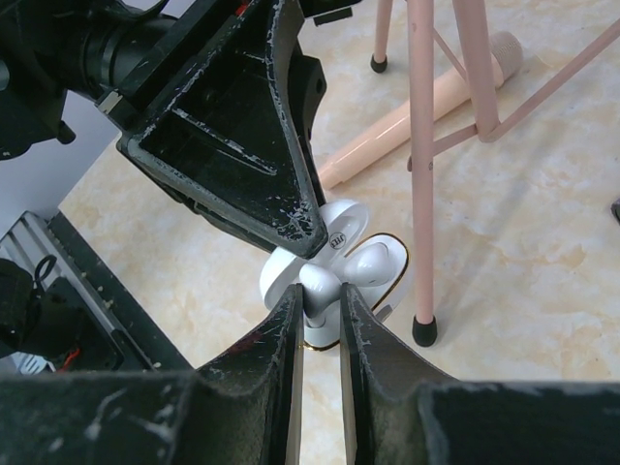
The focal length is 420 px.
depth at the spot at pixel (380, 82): 19.4 inches
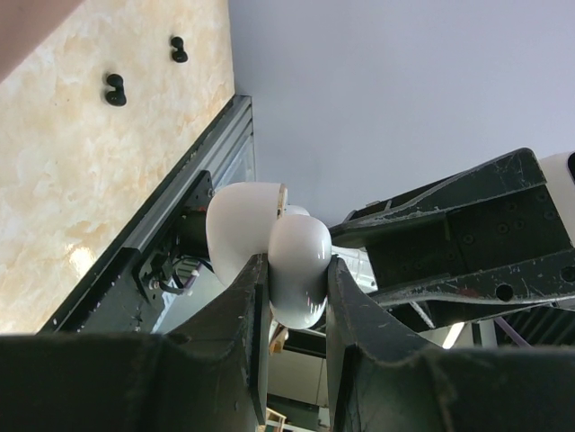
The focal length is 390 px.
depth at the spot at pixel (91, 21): 12.1 inches
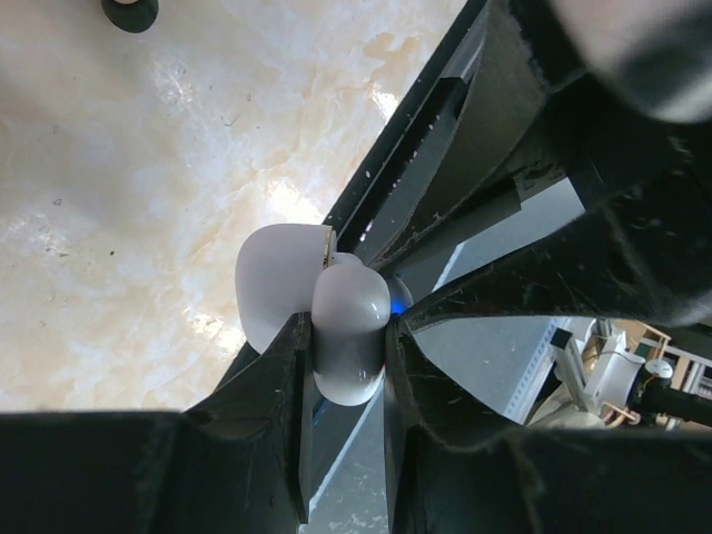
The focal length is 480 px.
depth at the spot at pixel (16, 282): 7.4 inches
